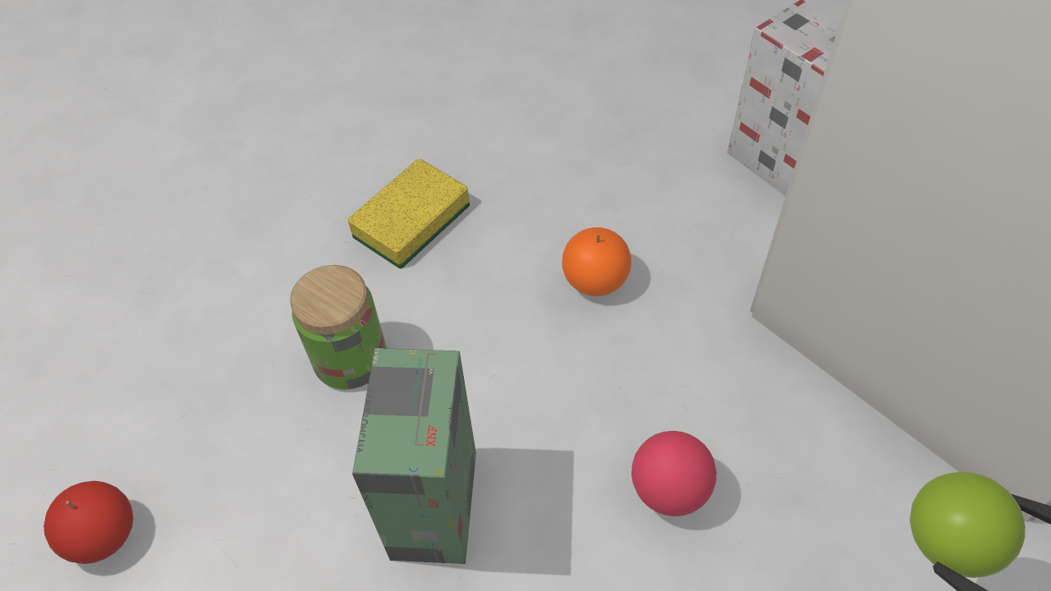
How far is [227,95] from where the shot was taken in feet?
3.393

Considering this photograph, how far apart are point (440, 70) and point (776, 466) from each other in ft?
1.940

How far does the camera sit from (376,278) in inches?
34.48

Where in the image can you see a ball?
[673, 473]

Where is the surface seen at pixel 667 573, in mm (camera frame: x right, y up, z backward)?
(111, -217, -702)

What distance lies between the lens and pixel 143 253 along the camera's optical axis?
0.902 m

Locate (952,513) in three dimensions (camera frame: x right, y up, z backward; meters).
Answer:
(0.263, -0.134, -0.553)

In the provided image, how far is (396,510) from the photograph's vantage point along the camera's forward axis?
62.6cm

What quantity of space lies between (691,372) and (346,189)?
407mm

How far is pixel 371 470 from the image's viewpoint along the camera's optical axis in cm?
57.9

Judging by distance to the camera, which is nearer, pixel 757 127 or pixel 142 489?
pixel 142 489

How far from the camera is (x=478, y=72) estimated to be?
1.046m

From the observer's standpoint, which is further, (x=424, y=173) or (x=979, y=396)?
(x=424, y=173)

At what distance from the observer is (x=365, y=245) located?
89.6 cm

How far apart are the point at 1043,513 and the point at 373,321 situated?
0.505 metres

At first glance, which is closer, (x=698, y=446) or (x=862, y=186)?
(x=862, y=186)

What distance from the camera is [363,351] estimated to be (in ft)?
2.505

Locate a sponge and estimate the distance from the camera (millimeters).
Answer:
(409, 213), 885 millimeters

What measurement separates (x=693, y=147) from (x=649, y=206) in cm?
9.8
